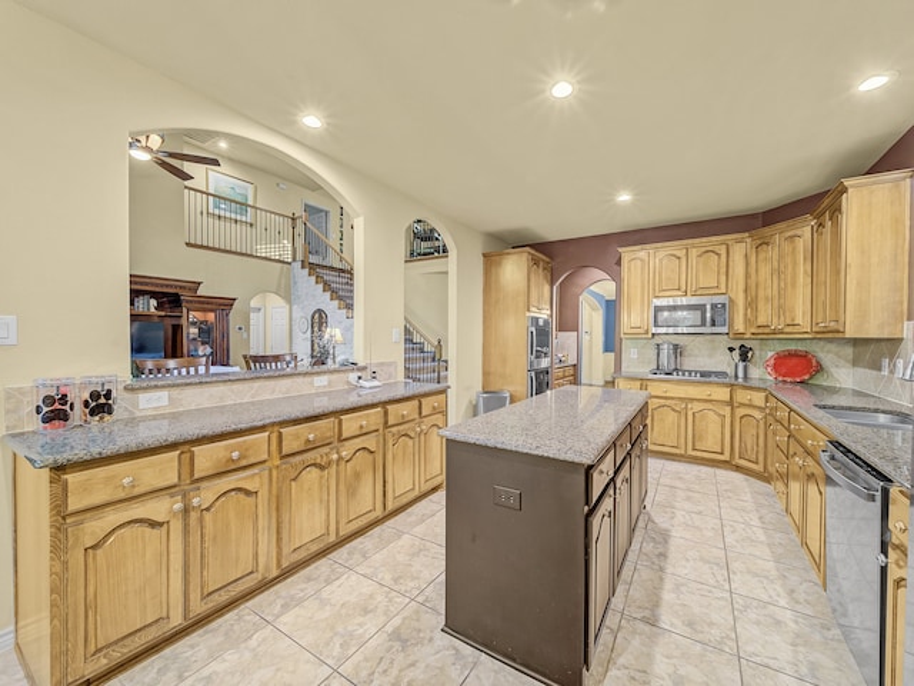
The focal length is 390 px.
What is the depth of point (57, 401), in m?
1.689
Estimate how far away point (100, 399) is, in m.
1.817
